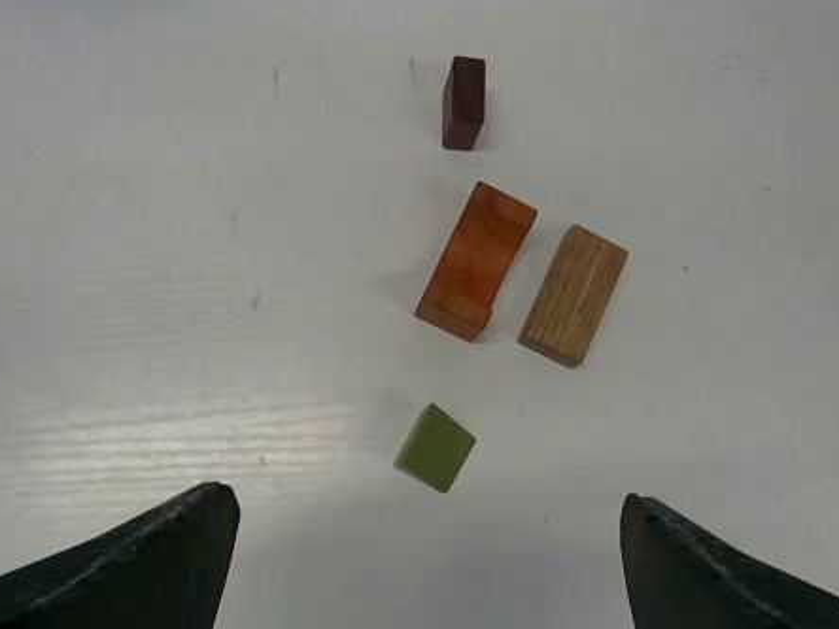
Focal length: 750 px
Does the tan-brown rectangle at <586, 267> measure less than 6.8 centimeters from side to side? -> Yes.
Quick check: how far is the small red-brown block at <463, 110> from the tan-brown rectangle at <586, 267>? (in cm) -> ~8.8 centimeters
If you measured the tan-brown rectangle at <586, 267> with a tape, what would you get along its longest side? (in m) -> Around 0.061 meters, longest side.
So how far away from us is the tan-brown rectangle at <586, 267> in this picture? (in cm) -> 34.0 centimeters or so.
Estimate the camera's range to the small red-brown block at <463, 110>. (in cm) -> Looks like 32.1 centimeters.
